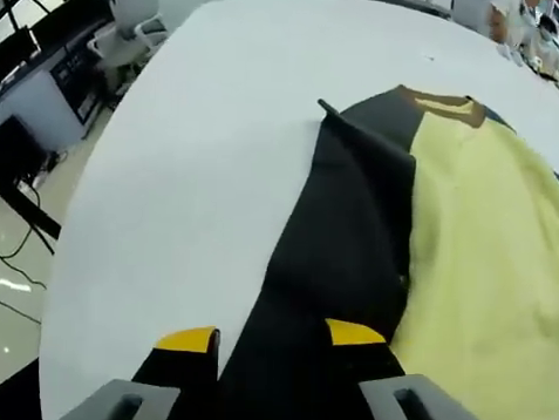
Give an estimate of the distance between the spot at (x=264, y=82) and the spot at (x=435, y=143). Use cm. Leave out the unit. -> 18.7
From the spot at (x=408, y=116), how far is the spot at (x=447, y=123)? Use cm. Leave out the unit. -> 4.9
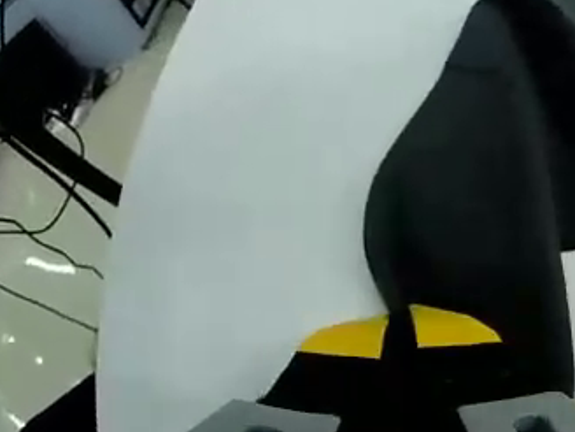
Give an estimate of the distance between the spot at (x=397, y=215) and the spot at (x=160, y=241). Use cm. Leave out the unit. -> 12.3
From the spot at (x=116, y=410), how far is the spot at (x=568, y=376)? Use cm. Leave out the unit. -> 20.6
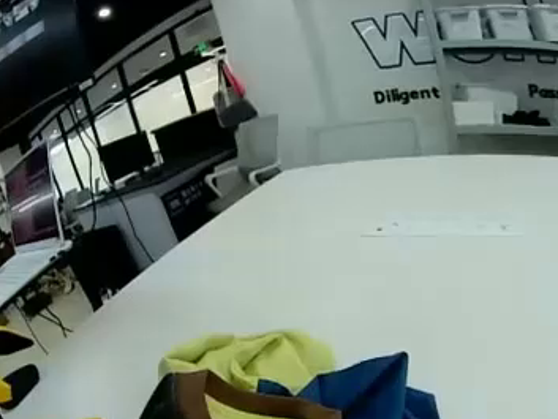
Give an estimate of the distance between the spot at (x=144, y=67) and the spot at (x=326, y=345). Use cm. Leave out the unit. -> 448.7
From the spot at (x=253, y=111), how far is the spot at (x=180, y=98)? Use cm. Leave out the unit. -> 158.9
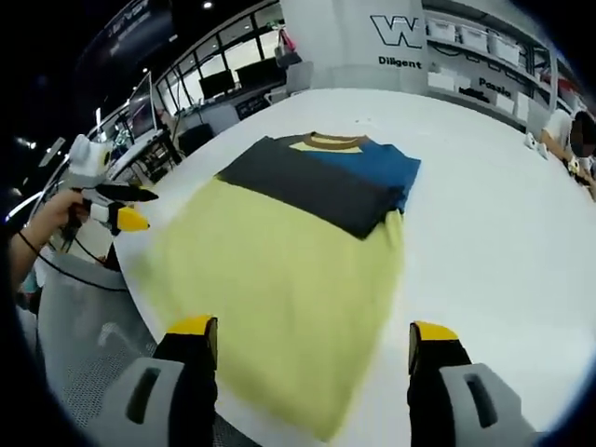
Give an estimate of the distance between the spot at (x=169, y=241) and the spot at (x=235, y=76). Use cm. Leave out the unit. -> 427.3
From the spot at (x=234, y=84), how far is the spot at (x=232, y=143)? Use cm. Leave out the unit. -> 284.5
